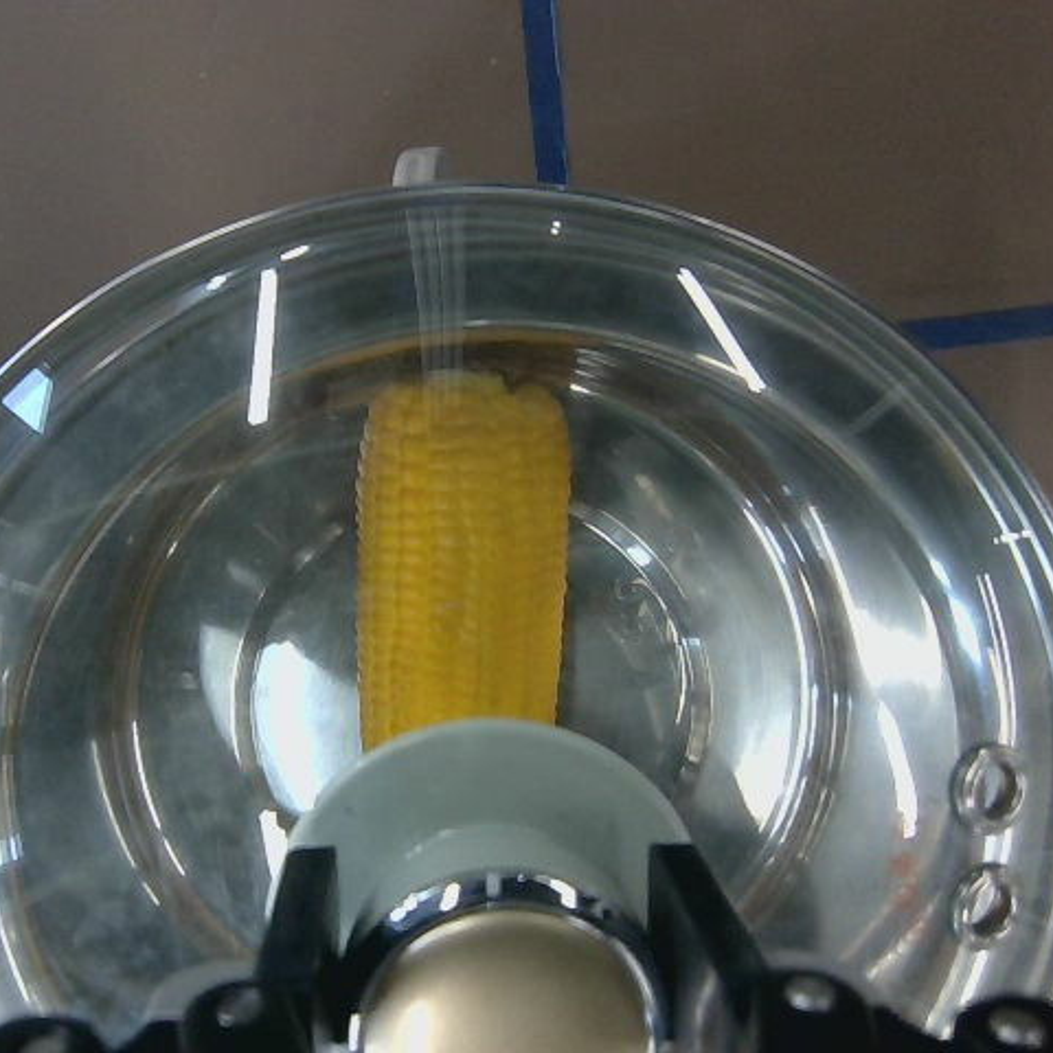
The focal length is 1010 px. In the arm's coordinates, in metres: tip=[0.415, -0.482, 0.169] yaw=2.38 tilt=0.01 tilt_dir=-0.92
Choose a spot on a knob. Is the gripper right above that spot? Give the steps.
Knob: at (507, 992)
Spot straight below the gripper: (492, 900)
Error right in the picture ≈ 0.000 m
Error up in the picture ≈ 0.001 m
Picture right, in the arm's axes = (cos(yaw), sin(yaw)) = (cos(2.38), sin(2.38)) = (-0.724, 0.690)
Picture up, in the arm's axes = (-sin(yaw), cos(yaw)) = (-0.690, -0.724)
Move = error right × picture right + error up × picture up = 0.000 × (-0.724, 0.690) + 0.001 × (-0.690, -0.724) = (-0.001, -0.001) m
New position = tip + move = (0.415, -0.482) + (-0.001, -0.001) = (0.414, -0.483) m
Distance to move = √((-0.001)² + (-0.001)²) = 0.001 m
Lined up (within 0.02 m)? 0.001 < 0.02, so yes
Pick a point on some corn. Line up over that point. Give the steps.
Corn: at (463, 547)
Spot straight below the gripper: (492, 900)
Error right in the picture ≈ -0.001 m
Error up in the picture ≈ 0.047 m
Picture right, in the arm's axes = (cos(yaw), sin(yaw)) = (cos(2.38), sin(2.38)) = (-0.724, 0.690)
Picture up, in the arm's axes = (-sin(yaw), cos(yaw)) = (-0.690, -0.724)
Move = error right × picture right + error up × picture up = -0.001 × (-0.724, 0.690) + 0.047 × (-0.690, -0.724) = (-0.032, -0.035) m
New position = tip + move = (0.415, -0.482) + (-0.032, -0.035) = (0.383, -0.517) m
Distance to move = √((-0.032)² + (-0.035)²) = 0.047 m
Already lined up (within 0.02 m)? 0.047 ≥ 0.02, so no
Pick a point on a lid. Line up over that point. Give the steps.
Lid: at (104, 661)
Spot straight below the gripper: (492, 900)
Error right in the picture ≈ -0.087 m
Error up in the picture ≈ 0.020 m
Picture right, in the arm's axes = (cos(yaw), sin(yaw)) = (cos(2.38), sin(2.38)) = (-0.724, 0.690)
Picture up, in the arm's axes = (-sin(yaw), cos(yaw)) = (-0.690, -0.724)
Move = error right × picture right + error up × picture up = -0.087 × (-0.724, 0.690) + 0.020 × (-0.690, -0.724) = (0.049, -0.075) m
New position = tip + move = (0.415, -0.482) + (0.049, -0.075) = (0.464, -0.557) m
Distance to move = √(0.049² + (-0.075)²) = 0.090 m
Already lined up (within 0.02 m)? 0.090 ≥ 0.02, so no
